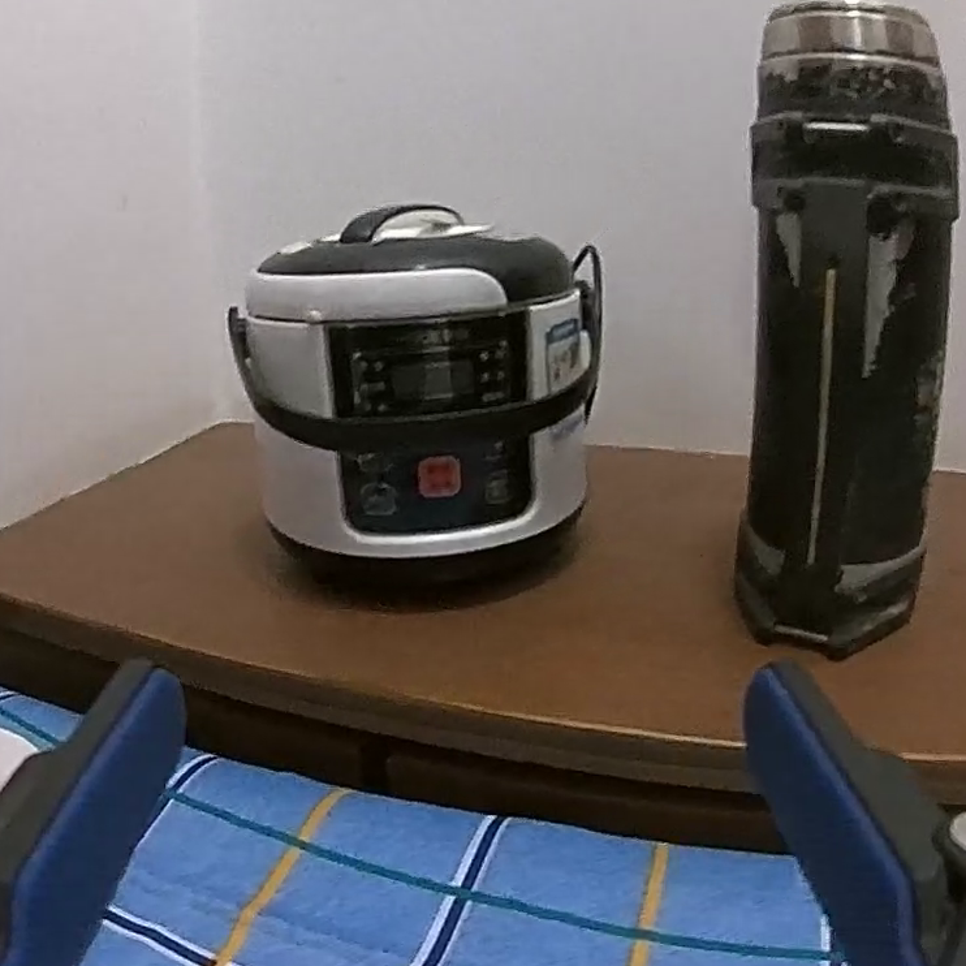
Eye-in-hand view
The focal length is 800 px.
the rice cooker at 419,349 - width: 19.7cm.
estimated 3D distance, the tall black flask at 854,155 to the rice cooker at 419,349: 23.7cm.
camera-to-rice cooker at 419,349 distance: 41.1cm.
